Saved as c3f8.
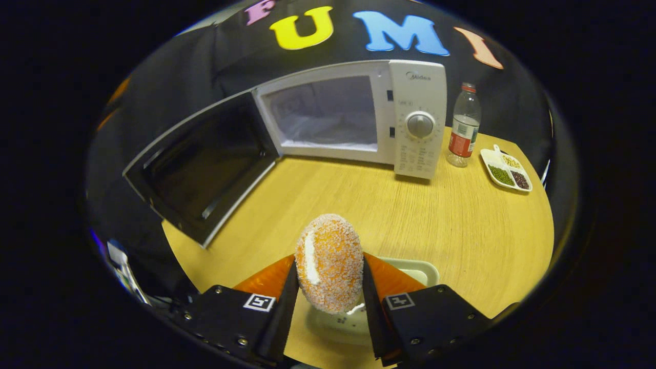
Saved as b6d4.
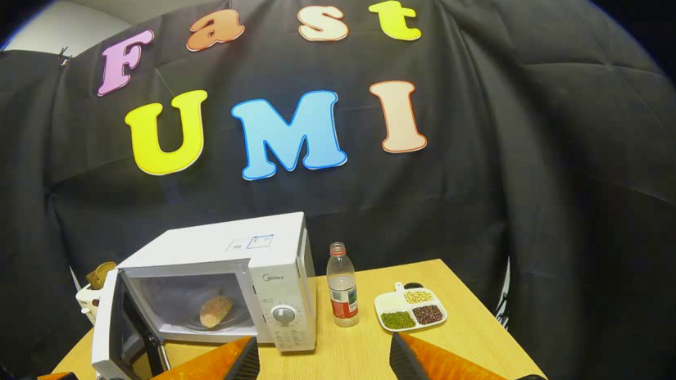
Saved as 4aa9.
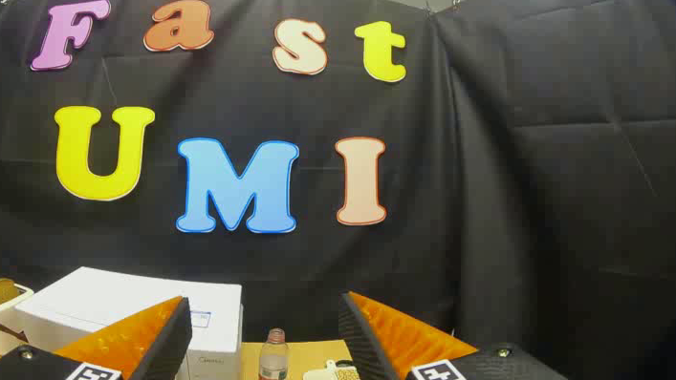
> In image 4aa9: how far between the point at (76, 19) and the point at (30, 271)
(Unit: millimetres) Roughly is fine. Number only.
1007
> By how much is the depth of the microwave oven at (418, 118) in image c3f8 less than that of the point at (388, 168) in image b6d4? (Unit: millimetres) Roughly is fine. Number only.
661
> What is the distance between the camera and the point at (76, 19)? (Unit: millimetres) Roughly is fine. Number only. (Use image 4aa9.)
593
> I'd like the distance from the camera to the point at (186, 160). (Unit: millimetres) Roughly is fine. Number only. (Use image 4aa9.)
774
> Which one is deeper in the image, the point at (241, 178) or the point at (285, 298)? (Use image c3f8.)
point at (241, 178)
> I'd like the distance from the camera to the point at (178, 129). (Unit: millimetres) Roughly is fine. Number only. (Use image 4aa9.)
764
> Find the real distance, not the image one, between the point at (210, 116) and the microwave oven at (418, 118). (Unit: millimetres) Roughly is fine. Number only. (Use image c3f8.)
370
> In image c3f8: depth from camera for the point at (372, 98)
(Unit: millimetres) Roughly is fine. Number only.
242
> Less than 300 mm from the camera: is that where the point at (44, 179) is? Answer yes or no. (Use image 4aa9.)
No
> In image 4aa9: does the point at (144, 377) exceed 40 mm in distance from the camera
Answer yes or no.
Yes
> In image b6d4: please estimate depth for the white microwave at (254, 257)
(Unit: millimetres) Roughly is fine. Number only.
404
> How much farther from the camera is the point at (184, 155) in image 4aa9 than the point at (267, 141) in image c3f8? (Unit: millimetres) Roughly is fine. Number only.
383
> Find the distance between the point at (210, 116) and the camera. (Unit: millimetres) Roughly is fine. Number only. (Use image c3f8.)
232
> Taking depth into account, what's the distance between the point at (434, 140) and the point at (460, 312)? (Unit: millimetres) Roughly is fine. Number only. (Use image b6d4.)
628
